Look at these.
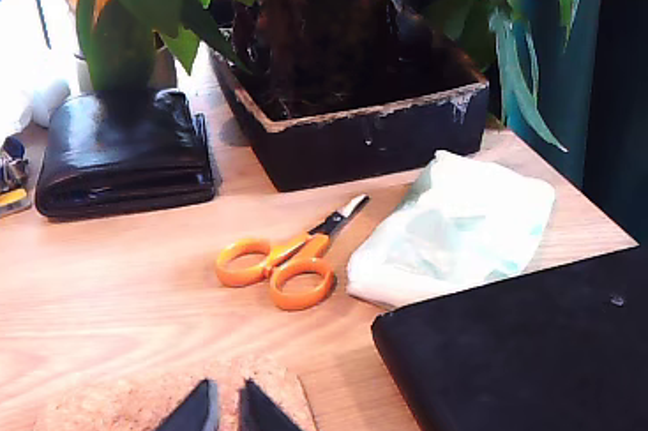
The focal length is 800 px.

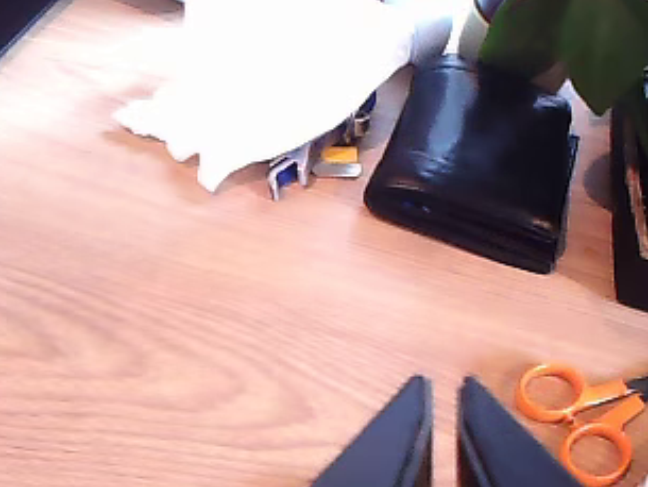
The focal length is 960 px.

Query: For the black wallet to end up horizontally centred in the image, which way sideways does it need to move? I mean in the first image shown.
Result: right
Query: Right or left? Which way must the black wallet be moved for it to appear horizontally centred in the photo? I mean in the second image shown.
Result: left
